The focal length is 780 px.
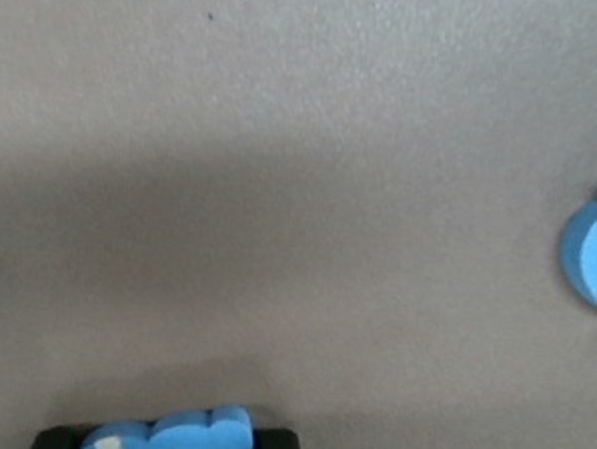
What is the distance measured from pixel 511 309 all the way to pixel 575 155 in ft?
0.10

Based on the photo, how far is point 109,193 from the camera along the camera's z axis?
14.5cm

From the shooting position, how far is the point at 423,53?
5.76 inches

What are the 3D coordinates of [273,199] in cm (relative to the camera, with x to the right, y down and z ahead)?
(-0.5, -0.5, 14.7)

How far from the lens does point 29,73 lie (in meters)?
0.14

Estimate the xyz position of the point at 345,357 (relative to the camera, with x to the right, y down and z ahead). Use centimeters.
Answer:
(0.9, 2.6, 15.3)

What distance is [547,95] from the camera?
14.9 cm

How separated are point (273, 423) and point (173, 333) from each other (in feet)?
0.09

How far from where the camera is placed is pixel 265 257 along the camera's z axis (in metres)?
0.15

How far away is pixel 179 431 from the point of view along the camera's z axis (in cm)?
14.5

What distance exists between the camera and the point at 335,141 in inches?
5.79

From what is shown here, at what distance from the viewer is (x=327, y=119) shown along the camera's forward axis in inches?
5.76

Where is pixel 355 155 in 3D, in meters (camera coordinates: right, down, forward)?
(0.010, -0.013, 0.148)

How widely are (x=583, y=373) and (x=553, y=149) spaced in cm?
4.4

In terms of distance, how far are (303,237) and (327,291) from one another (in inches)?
0.45

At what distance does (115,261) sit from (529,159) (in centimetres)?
8.1

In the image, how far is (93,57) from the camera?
141mm

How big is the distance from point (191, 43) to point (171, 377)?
2.53 inches
